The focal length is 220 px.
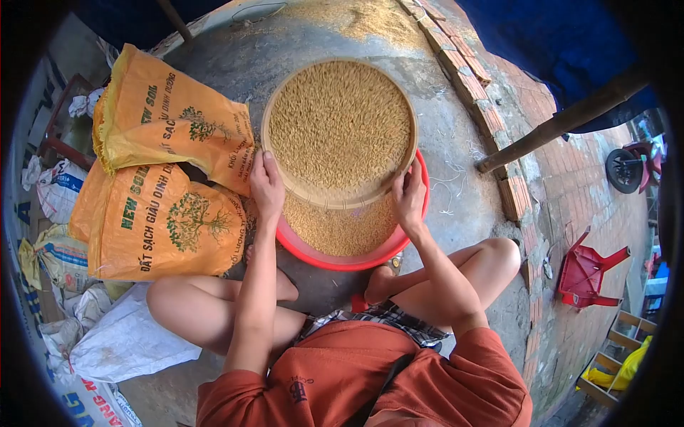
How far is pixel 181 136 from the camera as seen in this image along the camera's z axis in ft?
1.33

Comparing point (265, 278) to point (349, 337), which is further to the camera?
point (265, 278)

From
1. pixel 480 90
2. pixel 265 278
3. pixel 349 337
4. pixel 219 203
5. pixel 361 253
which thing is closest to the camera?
pixel 349 337

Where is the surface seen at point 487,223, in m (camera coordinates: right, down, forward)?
(0.570, 0.041, 0.703)

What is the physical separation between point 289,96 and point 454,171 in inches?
25.98

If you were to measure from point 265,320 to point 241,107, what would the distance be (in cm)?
76.8

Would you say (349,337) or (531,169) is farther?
(531,169)

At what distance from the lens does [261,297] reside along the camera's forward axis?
0.34 meters

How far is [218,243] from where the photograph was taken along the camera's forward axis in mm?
541

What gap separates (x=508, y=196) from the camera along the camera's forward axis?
0.66 meters

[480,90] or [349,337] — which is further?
[480,90]

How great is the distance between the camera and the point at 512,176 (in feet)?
2.13

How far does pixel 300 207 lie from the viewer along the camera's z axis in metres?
0.68

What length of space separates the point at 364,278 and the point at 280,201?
44.1 centimetres

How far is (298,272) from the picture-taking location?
67.3 cm

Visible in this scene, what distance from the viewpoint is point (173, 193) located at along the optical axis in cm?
41.2

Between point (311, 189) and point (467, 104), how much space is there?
2.692ft

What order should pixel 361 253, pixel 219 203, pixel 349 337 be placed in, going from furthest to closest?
pixel 361 253 → pixel 219 203 → pixel 349 337

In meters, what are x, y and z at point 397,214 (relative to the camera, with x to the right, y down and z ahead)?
(0.102, 0.004, 0.381)

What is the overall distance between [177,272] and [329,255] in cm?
43.1

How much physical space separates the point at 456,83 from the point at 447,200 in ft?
1.86

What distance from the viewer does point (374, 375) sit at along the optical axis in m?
0.23

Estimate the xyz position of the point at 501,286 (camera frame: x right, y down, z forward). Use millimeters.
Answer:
(321, 147, 329)
